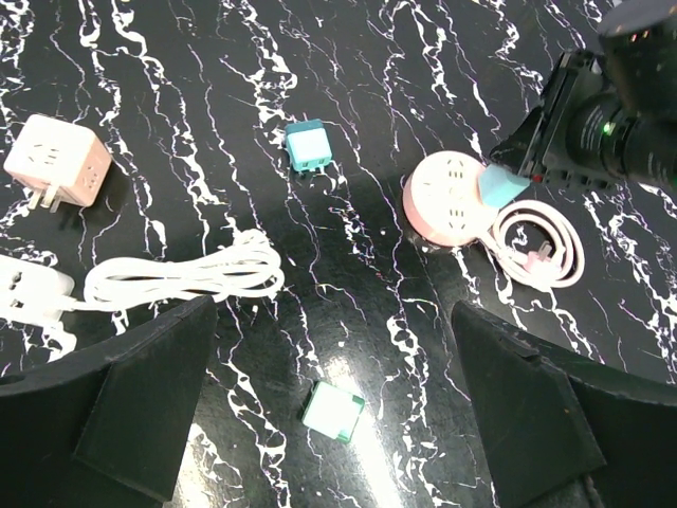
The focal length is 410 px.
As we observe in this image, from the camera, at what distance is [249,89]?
0.465m

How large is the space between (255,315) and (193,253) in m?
0.087

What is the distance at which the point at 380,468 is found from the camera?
1.240 feet

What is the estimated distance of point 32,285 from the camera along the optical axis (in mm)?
343

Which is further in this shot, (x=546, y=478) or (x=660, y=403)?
(x=546, y=478)

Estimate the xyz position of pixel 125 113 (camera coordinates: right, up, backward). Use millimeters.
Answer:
(-227, 152, -432)

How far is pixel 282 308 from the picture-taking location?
1.323ft

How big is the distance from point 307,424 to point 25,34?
499 mm

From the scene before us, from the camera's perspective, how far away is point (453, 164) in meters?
0.442

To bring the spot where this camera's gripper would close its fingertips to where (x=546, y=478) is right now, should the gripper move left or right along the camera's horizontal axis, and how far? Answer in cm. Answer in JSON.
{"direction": "right", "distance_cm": 4.5}

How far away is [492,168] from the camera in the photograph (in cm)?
40.5

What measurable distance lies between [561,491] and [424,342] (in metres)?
0.343

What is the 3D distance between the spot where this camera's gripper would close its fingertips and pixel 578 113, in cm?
26.1

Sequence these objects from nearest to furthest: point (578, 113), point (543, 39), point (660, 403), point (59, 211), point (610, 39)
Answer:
point (660, 403) → point (610, 39) → point (578, 113) → point (59, 211) → point (543, 39)

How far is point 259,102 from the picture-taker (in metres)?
0.462

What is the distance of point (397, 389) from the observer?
1.313 ft

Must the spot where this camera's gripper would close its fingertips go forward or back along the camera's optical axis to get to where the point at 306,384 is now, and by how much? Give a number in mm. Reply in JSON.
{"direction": "forward", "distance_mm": 238}

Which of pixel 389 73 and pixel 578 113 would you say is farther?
pixel 389 73

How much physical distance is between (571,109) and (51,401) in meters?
0.345

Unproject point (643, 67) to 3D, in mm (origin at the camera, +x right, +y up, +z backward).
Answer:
(152, 96, -205)

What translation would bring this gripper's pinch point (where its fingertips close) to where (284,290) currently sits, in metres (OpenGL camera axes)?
(-0.053, -0.013, -0.259)

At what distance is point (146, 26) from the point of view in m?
0.466

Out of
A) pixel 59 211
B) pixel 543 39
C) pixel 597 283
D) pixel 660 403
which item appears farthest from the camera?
pixel 543 39

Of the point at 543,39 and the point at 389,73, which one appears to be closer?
the point at 389,73

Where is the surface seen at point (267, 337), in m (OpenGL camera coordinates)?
(-0.070, -0.075, -0.393)

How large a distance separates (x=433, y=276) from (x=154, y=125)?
0.336 m

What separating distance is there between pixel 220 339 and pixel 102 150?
0.210 meters
